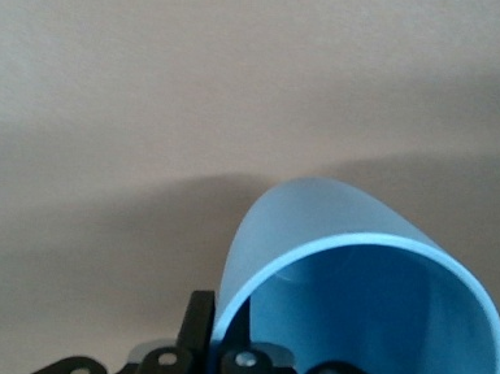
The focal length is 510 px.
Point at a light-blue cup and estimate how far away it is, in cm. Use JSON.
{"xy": [343, 282], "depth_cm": 23.8}
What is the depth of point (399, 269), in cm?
20.4
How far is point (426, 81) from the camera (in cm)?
27.1
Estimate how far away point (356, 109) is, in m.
0.272
